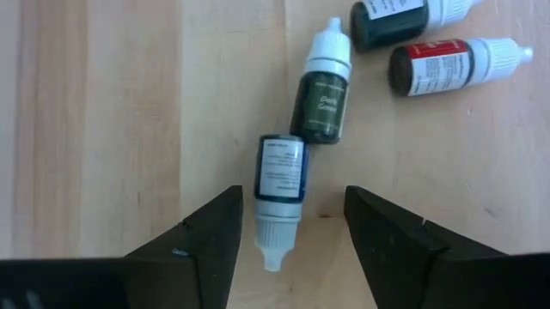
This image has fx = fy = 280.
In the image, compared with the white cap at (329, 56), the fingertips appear lower.
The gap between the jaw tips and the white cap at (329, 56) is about 0.055 meters.
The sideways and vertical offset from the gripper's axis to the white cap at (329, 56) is 0.009 meters right and 0.053 meters up.
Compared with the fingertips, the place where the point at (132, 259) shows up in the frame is lower.
